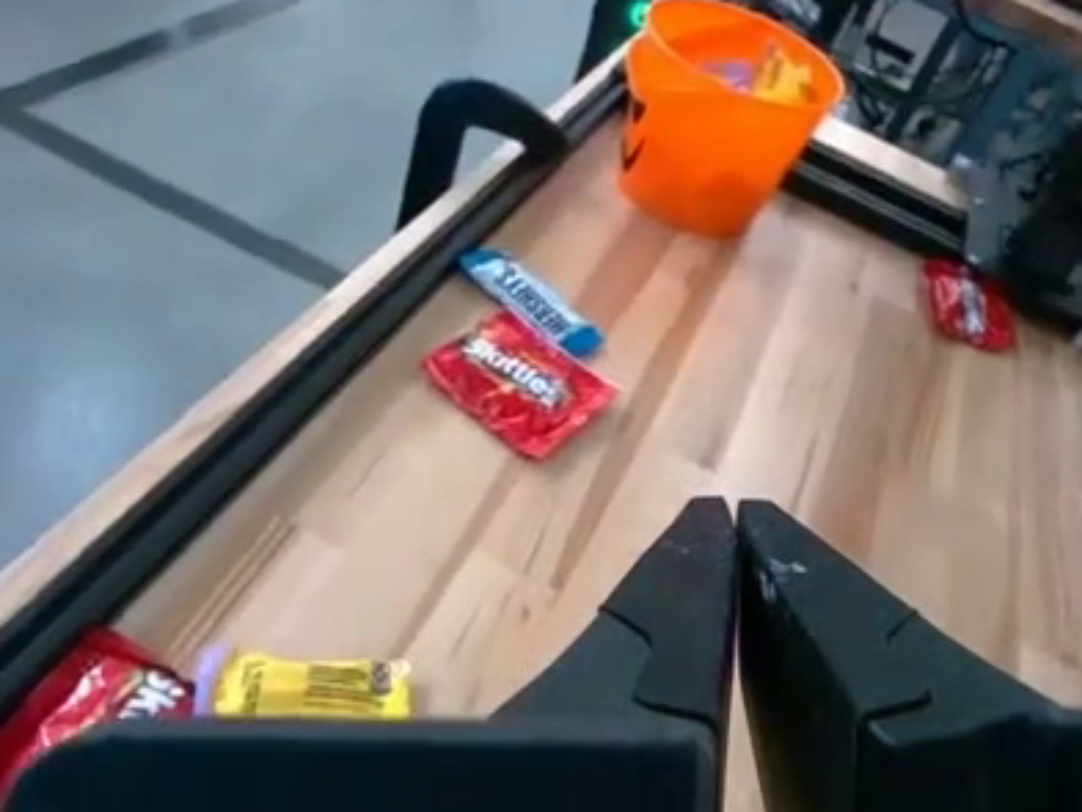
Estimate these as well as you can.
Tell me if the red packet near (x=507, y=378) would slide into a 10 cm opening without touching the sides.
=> Yep.
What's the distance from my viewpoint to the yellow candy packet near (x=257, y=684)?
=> It's about 30.7 cm away.
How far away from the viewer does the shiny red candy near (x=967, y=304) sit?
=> About 67.3 cm from the camera.
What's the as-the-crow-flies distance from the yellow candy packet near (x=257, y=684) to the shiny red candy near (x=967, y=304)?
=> 54.8 cm
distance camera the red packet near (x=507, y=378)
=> I'd estimate 46.3 cm.
